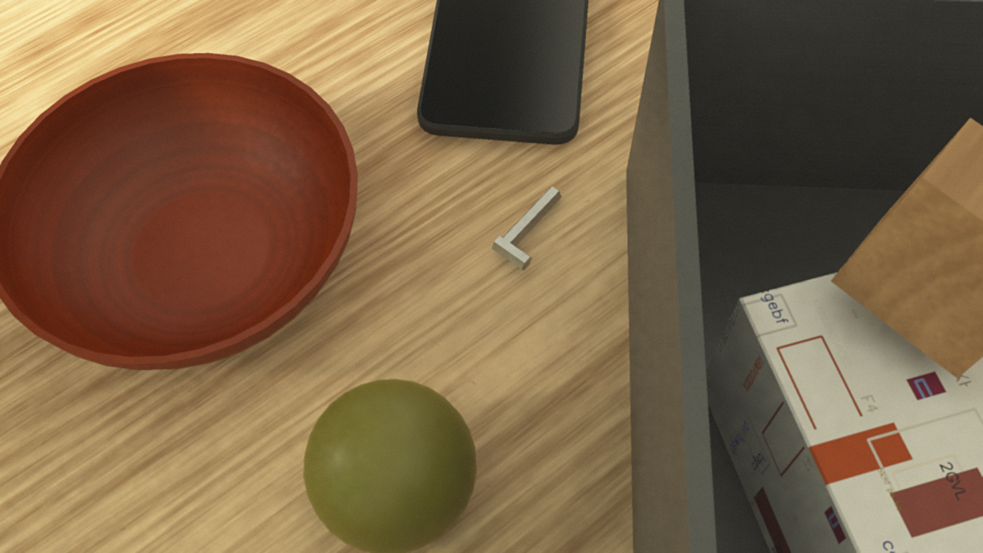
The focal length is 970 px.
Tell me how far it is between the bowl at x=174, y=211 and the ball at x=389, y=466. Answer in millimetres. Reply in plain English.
The direct distance between the bowl at x=174, y=211 and the ball at x=389, y=466 works out to 186 mm.
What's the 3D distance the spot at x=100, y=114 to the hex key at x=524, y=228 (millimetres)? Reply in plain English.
In the real scene, the spot at x=100, y=114 and the hex key at x=524, y=228 are separated by 195 mm, point to point.
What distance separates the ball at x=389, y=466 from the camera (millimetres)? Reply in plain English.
From the viewpoint of this photo, the ball at x=389, y=466 is 324 mm away.
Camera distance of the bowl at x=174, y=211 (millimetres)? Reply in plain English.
From the lens, the bowl at x=174, y=211 is about 442 mm away.
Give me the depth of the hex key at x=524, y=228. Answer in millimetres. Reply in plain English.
Relative to the camera, the hex key at x=524, y=228 sits at a depth of 433 mm.
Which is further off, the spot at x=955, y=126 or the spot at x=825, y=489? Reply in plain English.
Of the spot at x=955, y=126 and the spot at x=825, y=489, the one with the larger depth is the spot at x=955, y=126.
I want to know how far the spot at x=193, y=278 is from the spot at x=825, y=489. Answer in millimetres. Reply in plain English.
A straight line from the spot at x=193, y=278 to the spot at x=825, y=489 would be 272 mm long.
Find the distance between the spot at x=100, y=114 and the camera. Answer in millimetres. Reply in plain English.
The camera's distance to the spot at x=100, y=114 comes out to 432 mm.
